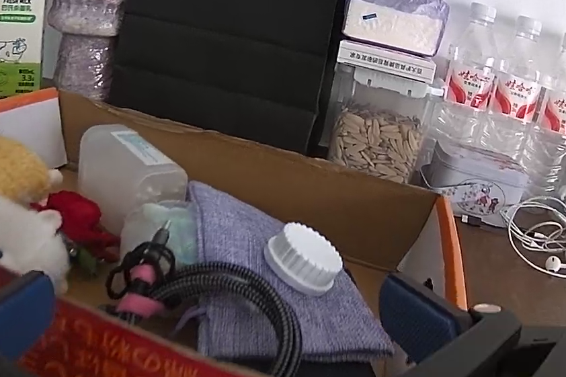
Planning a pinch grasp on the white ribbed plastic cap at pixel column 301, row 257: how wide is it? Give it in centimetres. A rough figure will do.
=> 4 centimetres
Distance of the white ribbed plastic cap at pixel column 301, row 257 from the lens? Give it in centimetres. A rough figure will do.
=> 24 centimetres
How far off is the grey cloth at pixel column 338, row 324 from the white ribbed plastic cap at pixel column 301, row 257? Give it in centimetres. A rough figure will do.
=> 4 centimetres
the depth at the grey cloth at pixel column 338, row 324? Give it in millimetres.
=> 220 millimetres
